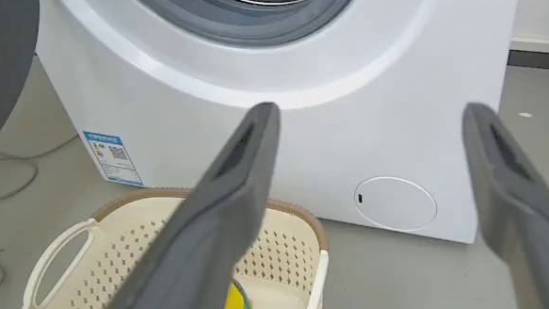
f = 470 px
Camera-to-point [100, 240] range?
63.0 centimetres
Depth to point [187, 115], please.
65.5 centimetres
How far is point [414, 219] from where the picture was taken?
63.5 centimetres
